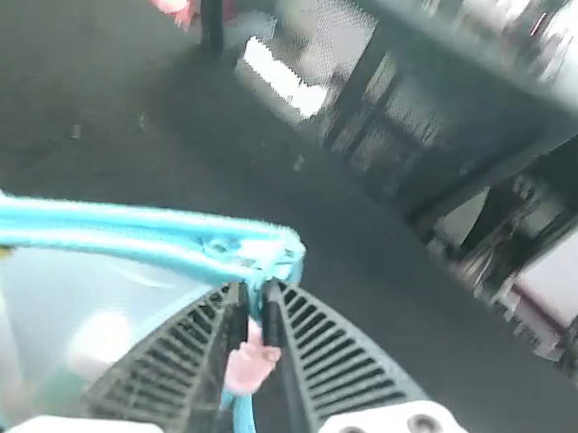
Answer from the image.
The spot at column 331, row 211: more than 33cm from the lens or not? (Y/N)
Y
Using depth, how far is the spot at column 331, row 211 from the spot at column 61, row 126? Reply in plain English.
My estimate is 27.1cm.
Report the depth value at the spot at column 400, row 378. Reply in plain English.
Around 9.4cm.
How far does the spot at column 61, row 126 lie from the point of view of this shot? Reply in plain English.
Maybe 40.3cm.
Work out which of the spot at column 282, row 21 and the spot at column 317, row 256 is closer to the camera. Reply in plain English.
Should be the spot at column 317, row 256.
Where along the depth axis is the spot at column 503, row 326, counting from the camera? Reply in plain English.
46.6cm.
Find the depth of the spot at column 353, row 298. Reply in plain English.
Maybe 41.0cm.
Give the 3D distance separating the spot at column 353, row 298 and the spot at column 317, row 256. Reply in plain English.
It's about 5.0cm.
